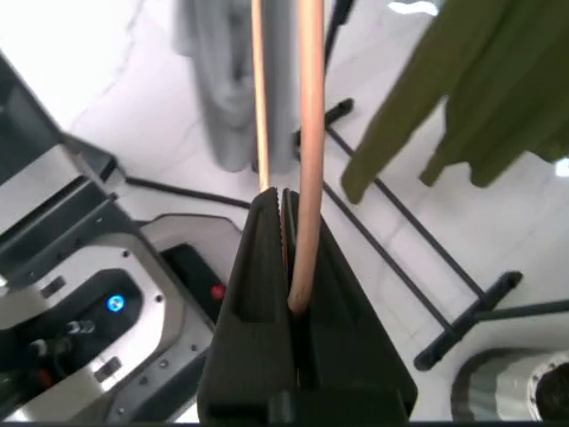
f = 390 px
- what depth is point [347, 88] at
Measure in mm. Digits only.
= 1340
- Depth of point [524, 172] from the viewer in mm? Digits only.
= 1300
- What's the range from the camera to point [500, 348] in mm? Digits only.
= 1100
